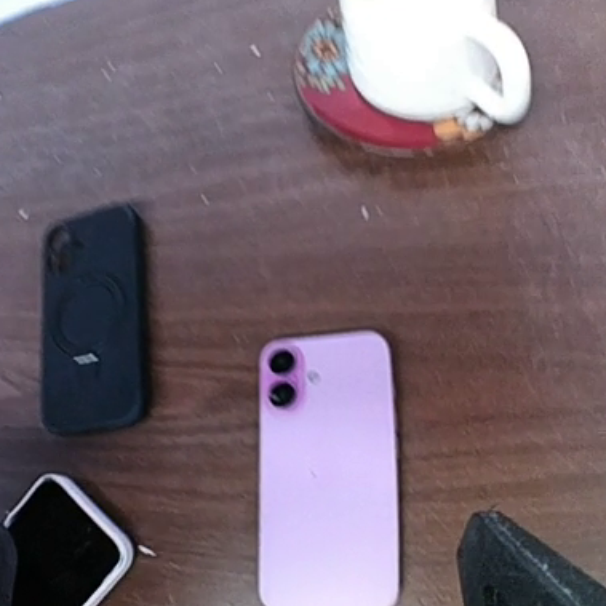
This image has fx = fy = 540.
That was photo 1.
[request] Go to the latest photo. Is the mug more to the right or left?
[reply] right
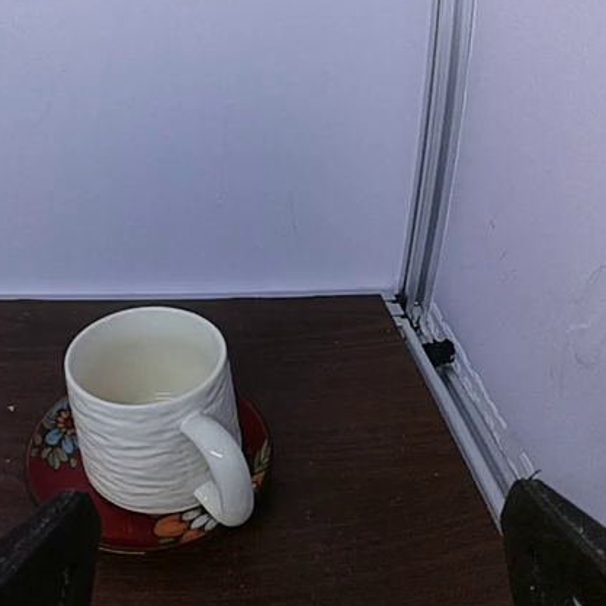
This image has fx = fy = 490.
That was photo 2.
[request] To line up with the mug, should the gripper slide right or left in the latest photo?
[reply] left
